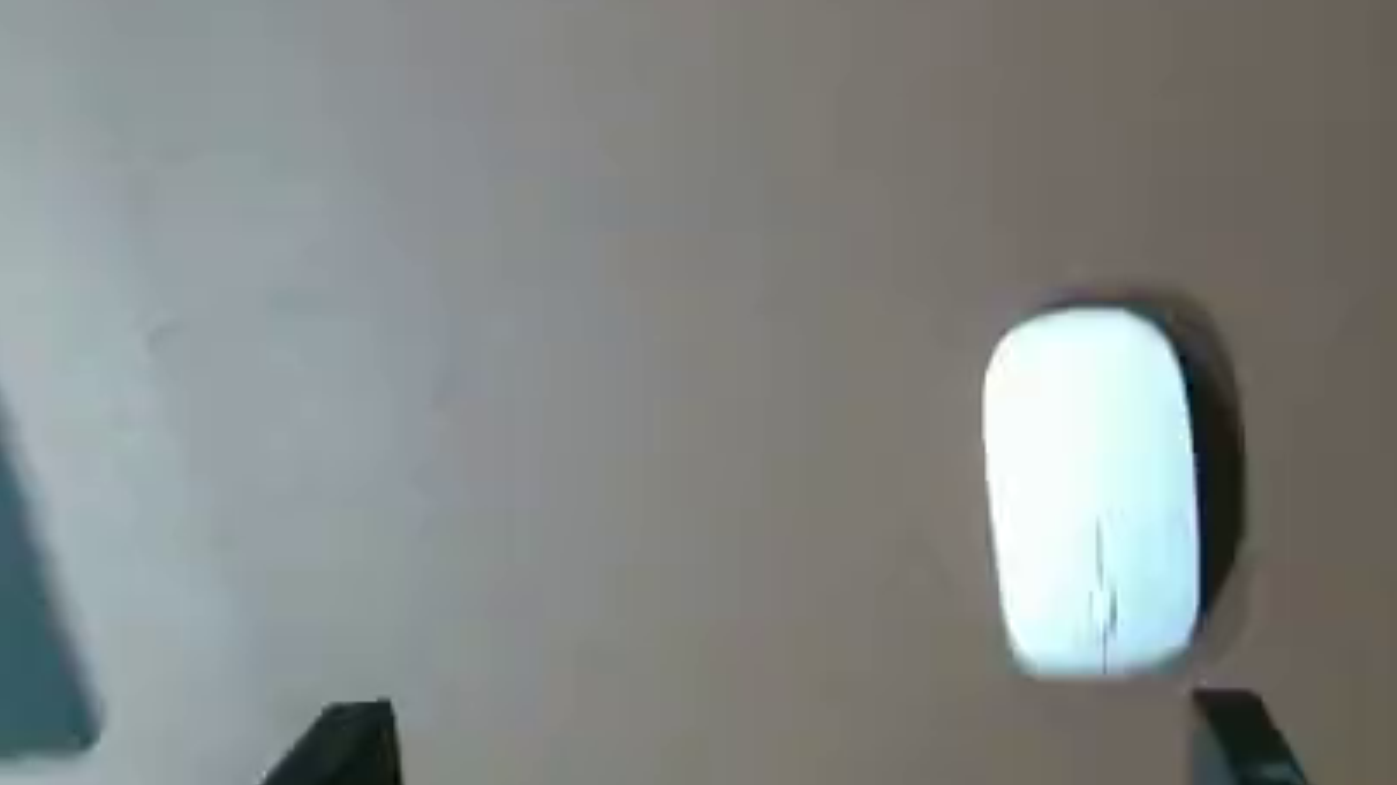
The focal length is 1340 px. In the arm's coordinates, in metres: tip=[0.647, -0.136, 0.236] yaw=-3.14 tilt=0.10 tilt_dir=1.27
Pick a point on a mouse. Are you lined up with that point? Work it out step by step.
Mouse: at (1090, 489)
Where the gripper would land: (877, 252)
Gap right in the image ~ 0.061 m
Gap up in the image ~ -0.066 m
Image right, in the arm's axes = (cos(yaw), sin(yaw)) = (cos(-3.14), sin(-3.14)) = (-1.000, -0.002)
Image up, in the arm's axes = (-sin(yaw), cos(yaw)) = (0.002, -1.000)
Move = gap right * image right + gap up * image up = 0.061 * (-1.000, -0.002) + (-0.066) * (0.002, -1.000) = (-0.061, 0.066) m
Target = tip + move = (0.647, -0.136) + (-0.061, 0.066) = (0.586, -0.070) m
Distance to move = sqrt((-0.061)**2 + 0.066**2) = 0.090 m
Lined up (within 0.02 m)? 0.090 >= 0.02, so no
